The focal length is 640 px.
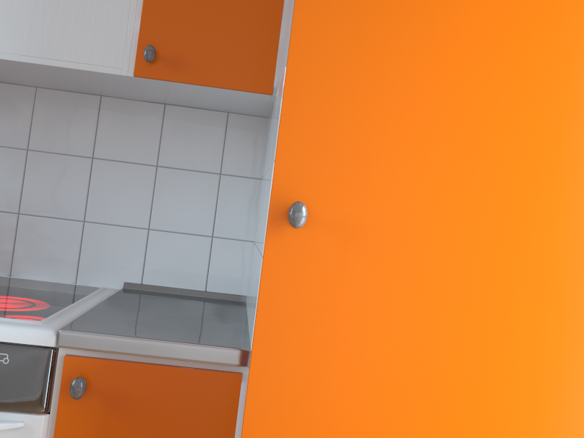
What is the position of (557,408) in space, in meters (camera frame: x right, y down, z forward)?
(0.40, 0.28, 0.97)

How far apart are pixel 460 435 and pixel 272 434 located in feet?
0.92

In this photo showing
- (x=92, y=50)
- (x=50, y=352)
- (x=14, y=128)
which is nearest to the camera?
(x=50, y=352)

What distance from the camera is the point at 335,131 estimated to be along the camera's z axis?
0.97 meters

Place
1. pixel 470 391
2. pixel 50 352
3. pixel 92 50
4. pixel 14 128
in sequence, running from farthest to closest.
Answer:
1. pixel 14 128
2. pixel 92 50
3. pixel 50 352
4. pixel 470 391

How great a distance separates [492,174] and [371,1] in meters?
0.32

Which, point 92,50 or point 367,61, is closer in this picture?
point 367,61

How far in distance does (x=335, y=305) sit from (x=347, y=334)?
5 cm

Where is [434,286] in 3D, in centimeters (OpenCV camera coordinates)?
(21, 10, 97)

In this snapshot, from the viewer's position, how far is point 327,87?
3.20 feet

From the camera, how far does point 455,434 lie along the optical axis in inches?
38.3

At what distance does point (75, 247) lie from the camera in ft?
6.08

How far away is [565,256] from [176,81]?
0.96 m

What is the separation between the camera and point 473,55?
0.97 meters

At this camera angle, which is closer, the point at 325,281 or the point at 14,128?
the point at 325,281

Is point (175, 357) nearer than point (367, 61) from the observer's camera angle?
No

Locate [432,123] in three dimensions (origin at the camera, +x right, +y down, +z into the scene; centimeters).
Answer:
(21, -15, 98)

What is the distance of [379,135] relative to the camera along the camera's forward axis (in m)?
0.97

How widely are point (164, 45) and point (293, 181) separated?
2.35 feet

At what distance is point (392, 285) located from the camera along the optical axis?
0.97m

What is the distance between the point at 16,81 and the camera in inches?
70.2

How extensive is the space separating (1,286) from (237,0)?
93 cm

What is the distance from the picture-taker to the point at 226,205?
1.89 metres
